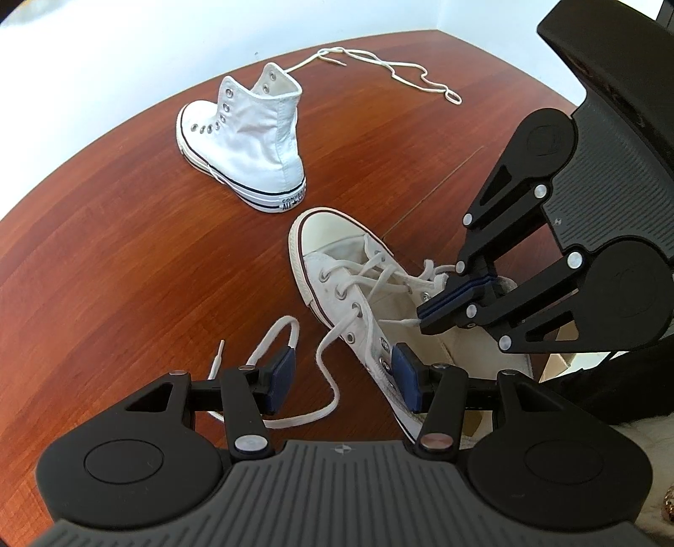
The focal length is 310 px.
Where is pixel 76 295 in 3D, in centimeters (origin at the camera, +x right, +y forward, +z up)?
(-29.3, 24.8, -2.1)

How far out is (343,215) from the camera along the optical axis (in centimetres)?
28.9

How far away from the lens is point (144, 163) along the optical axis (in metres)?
0.354

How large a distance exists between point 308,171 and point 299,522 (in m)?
0.374

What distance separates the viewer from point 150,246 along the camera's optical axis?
0.951 ft

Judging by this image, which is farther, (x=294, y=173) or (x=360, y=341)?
(x=294, y=173)

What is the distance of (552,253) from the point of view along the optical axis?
14.08 inches

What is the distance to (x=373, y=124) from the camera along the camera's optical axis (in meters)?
0.444

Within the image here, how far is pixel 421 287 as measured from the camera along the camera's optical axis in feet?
0.733

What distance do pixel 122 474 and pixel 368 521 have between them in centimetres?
4.5

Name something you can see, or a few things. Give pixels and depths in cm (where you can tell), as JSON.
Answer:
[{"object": "loose white lace", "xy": [400, 71]}, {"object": "wooden table", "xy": [126, 252], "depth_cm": 28.2}, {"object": "cream high-top shoe", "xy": [358, 269], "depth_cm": 23.8}]

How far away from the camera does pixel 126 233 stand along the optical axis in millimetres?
295

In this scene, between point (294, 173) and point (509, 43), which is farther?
point (509, 43)

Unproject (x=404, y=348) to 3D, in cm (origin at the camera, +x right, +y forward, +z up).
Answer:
(2.6, 13.5, -3.2)

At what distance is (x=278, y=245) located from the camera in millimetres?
309

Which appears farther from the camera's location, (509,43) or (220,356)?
(509,43)

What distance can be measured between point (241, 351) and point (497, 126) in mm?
585

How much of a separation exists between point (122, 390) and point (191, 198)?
224mm
